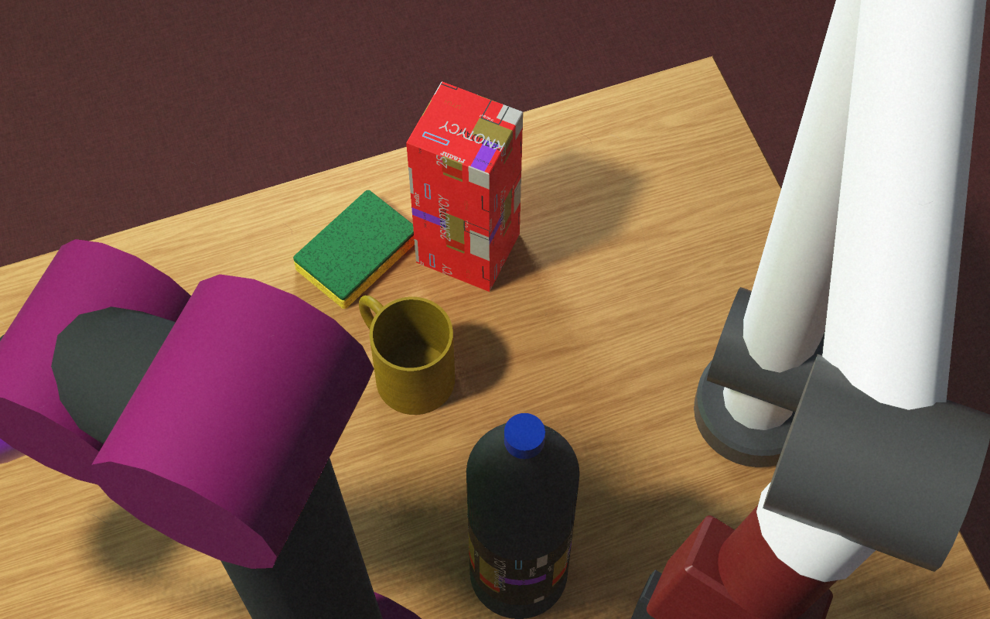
- I'd like to know how much farther the sponge at (x=355, y=249) is than the bottle at (x=520, y=516) from where the camera is.
[A] 0.25 meters
[B] 0.53 meters
[C] 0.36 meters
- [C] 0.36 meters
- How far does the spot at pixel (x=391, y=43) lie from the point of view of this shot?
[A] 2.72 meters
[B] 1.75 meters
[C] 4.24 meters
- [A] 2.72 meters
- What is the distance between the camera and the box at (x=465, y=185)?
[A] 3.19 meters
[B] 1.45 meters
[C] 6.99 meters
- [B] 1.45 meters
- I'm trying to figure out if the spot at pixel (x=694, y=614) or the mug at (x=411, y=346) is closer to the camera. Which?
[A] the mug at (x=411, y=346)
[B] the spot at pixel (x=694, y=614)
- [B] the spot at pixel (x=694, y=614)
- Range to the spot at pixel (x=35, y=422)?
[A] 3.88 meters
[B] 7.83 meters
[C] 0.95 meters
[D] 1.93 meters
- [C] 0.95 meters
- How far back from the lens is the spot at pixel (x=83, y=491)?
[A] 0.37 meters
[B] 0.75 meters
[C] 1.51 meters
[D] 3.05 meters
- [C] 1.51 meters
- am i right that the spot at pixel (x=838, y=319) is further from camera than the spot at pixel (x=410, y=241)
[A] Yes
[B] No
- [B] No
